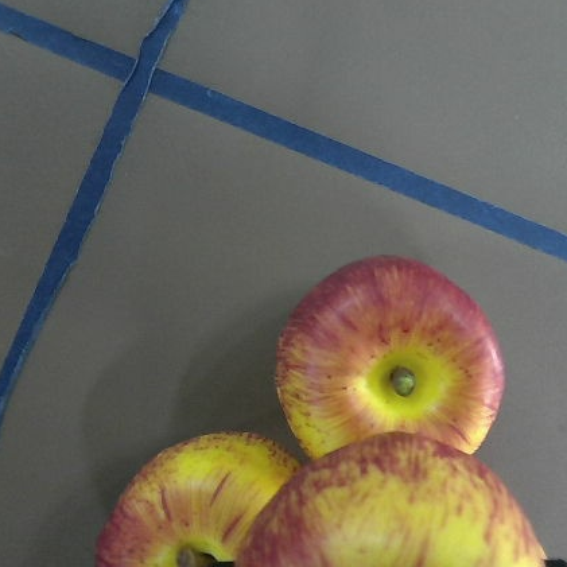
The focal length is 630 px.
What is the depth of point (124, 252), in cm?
23.3
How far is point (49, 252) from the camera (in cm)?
23.0
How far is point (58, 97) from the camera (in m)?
0.23
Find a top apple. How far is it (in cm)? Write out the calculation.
Location: (387, 350)
Opposite edges: (278, 358), (500, 352)
Span in pixels = sqrt((500 - 278)^2 + (358 - 352)^2) = 222 px
Physical span ≈ 7.3 cm
Depth = focal length * physical span / span in pixels = 630 * 7.3 / 222 = 20.7 cm
